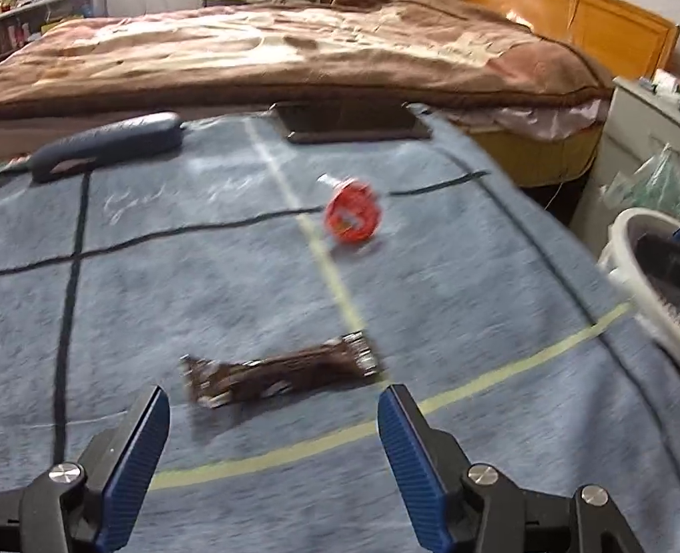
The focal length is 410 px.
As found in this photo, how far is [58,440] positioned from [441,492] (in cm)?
16.3

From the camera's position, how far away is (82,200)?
27.1cm

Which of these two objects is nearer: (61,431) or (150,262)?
(61,431)

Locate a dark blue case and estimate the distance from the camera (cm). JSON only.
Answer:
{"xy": [110, 145], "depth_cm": 30.5}

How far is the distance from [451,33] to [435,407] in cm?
146.0

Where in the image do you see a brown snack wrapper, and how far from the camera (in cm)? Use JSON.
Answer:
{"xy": [282, 369], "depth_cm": 17.9}

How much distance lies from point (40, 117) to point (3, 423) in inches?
22.65

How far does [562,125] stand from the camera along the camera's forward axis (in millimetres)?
882

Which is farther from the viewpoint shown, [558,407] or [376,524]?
[558,407]

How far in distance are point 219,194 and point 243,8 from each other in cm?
179.3

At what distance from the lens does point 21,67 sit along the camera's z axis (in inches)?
29.02

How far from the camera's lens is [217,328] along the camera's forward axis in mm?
203

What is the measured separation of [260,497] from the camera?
14.2 cm

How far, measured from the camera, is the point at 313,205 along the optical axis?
0.29 metres

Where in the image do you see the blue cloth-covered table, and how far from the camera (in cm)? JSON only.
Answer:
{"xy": [11, 360], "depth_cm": 16.4}

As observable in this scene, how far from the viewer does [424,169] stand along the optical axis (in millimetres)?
340

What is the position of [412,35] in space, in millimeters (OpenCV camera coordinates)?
(297, -871, 1304)

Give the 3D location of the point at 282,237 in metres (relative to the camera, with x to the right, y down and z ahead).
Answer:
(-0.036, -0.025, 0.261)

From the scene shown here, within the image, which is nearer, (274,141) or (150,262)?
(150,262)

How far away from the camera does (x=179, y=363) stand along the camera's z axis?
18.3cm

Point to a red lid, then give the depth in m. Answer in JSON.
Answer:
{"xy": [350, 216], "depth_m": 0.262}
